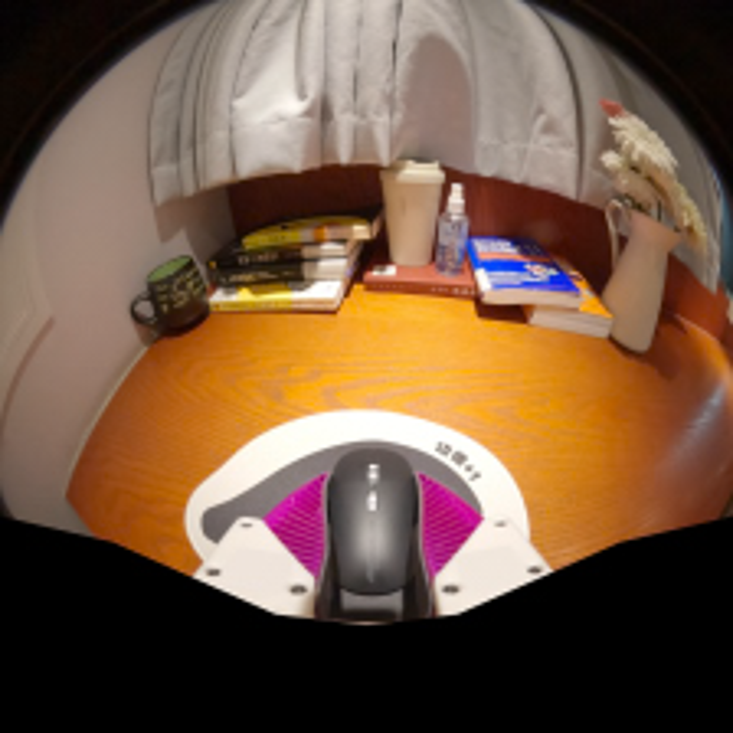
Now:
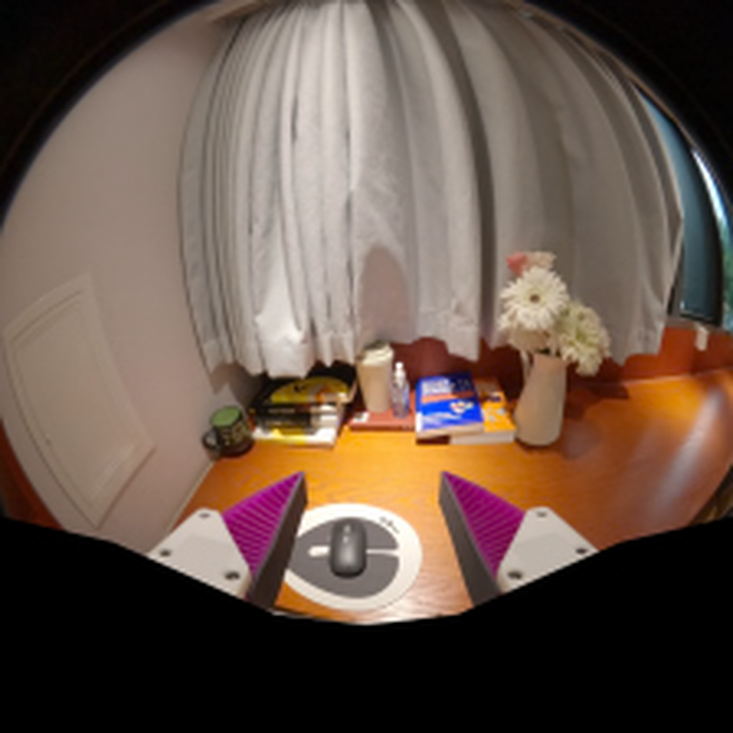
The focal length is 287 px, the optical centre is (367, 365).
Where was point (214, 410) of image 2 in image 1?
[155, 265]
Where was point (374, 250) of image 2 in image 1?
[431, 38]
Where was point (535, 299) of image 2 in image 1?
[649, 141]
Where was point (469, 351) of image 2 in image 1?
[566, 184]
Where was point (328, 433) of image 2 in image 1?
[329, 287]
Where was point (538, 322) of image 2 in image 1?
[662, 163]
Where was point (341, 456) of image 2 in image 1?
[351, 325]
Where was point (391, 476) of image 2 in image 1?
[445, 361]
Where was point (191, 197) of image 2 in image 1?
out of view
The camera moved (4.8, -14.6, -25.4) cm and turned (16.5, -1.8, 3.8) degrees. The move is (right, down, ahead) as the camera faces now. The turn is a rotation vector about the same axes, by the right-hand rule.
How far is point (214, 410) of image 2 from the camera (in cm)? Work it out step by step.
Same point in image 1: (155, 265)
Lens distortion: too large to triangulate
Estimated depth ≈ 63.9 cm
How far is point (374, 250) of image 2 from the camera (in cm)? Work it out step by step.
Same point in image 1: (431, 38)
Lens distortion: too large to triangulate
Estimated depth ≈ 50.1 cm
